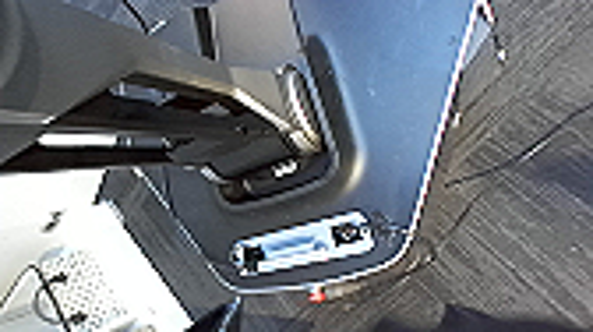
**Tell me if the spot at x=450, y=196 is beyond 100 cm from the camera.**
No

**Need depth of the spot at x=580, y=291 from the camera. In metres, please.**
~0.567 m

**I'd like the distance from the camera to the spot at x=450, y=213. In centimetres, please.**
~65.2 cm

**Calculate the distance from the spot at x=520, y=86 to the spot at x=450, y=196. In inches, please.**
~9.7 in

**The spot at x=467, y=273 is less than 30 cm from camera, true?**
No

